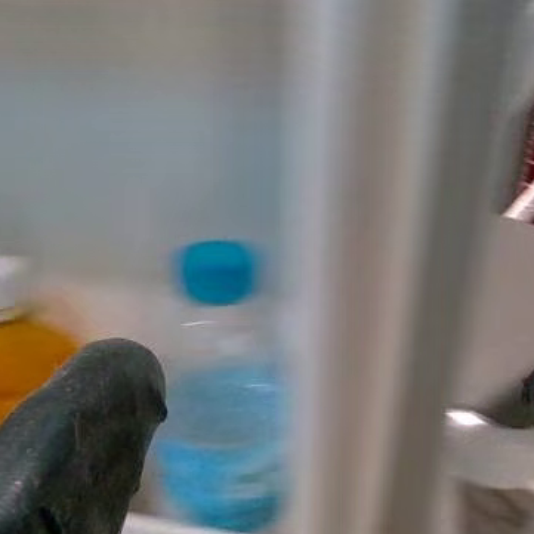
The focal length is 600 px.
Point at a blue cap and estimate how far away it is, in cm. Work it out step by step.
Location: (215, 272)
Edges: (176, 273), (255, 273)
Size in pixels = 255 - 176 = 79 px
Real size ≈ 3.0 cm
Distance = focal length · real size / size in pixels = 600 · 3.0 / 79 = 22.8 cm
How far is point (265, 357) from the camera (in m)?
0.24
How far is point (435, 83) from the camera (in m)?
0.15
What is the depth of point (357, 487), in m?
0.22
